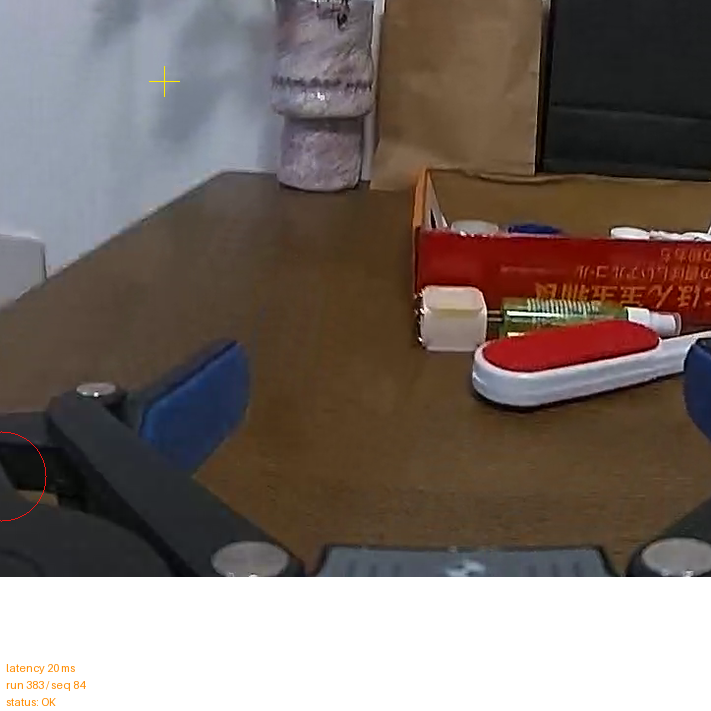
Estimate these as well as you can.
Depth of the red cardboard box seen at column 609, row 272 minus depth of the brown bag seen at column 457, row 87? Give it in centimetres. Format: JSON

{"result_cm": -36.7}

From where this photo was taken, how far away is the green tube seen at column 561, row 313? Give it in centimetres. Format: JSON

{"result_cm": 49.0}

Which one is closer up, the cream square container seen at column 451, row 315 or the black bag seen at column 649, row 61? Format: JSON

{"result": "cream square container"}

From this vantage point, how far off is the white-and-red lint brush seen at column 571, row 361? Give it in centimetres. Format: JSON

{"result_cm": 42.2}

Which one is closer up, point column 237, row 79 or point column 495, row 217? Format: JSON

{"result": "point column 495, row 217"}

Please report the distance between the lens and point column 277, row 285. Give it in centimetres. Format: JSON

{"result_cm": 61.5}

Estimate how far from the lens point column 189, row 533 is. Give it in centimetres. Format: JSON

{"result_cm": 7.2}

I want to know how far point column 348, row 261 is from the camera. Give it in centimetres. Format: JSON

{"result_cm": 67.3}

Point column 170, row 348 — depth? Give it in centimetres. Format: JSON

{"result_cm": 49.5}

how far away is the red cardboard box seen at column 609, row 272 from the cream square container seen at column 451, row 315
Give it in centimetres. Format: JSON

{"result_cm": 12.7}

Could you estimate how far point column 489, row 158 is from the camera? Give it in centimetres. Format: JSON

{"result_cm": 88.5}

